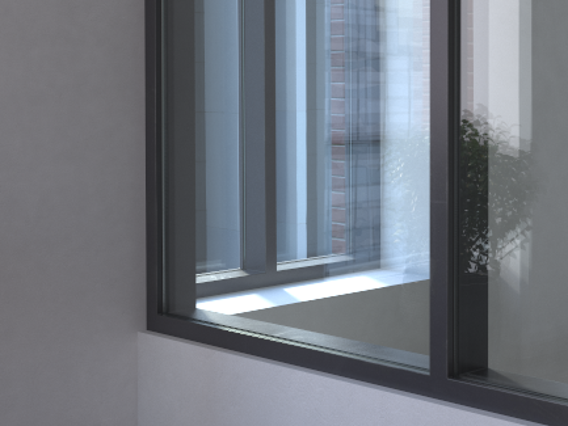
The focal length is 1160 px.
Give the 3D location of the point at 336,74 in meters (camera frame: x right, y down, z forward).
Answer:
(0.15, -0.39, 3.23)

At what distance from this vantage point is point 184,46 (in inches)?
147

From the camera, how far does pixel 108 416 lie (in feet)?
12.7

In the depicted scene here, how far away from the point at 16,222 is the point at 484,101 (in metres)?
1.53

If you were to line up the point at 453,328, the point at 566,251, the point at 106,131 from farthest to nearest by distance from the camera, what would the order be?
the point at 106,131 → the point at 453,328 → the point at 566,251

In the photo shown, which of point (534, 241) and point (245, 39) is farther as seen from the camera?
point (245, 39)

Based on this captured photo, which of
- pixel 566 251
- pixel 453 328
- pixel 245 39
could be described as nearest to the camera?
pixel 566 251

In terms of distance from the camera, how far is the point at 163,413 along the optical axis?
383 cm

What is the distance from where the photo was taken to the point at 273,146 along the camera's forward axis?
3445mm

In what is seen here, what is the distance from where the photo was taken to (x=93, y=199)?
376 centimetres

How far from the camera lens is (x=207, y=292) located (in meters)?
3.72

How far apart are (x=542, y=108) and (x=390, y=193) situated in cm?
54

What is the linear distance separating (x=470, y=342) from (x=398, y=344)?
0.81 ft

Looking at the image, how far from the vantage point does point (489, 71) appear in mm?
2834

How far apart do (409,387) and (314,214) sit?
58cm

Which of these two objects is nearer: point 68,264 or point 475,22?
point 475,22

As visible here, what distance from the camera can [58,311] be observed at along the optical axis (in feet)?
12.1

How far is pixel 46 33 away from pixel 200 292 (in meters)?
0.95

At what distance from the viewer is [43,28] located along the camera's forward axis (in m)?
3.59

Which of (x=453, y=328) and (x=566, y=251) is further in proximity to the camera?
(x=453, y=328)

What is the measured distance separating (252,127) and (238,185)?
19 centimetres

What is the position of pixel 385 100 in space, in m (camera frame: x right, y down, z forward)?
(0.27, -0.30, 3.10)

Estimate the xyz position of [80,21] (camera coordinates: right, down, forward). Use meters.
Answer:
(-0.65, -0.61, 3.68)
